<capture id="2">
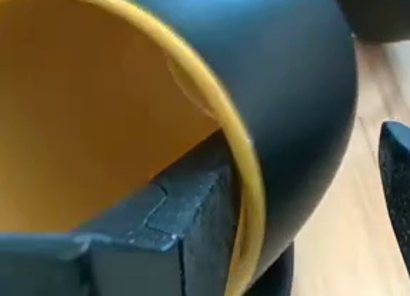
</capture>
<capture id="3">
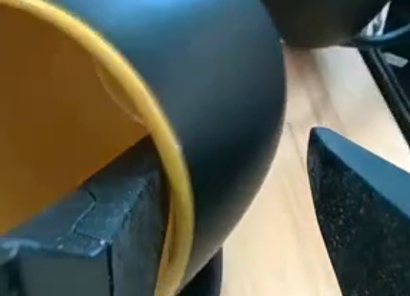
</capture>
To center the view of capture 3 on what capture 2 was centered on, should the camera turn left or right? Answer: left
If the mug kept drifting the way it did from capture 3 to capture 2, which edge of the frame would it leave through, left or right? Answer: right
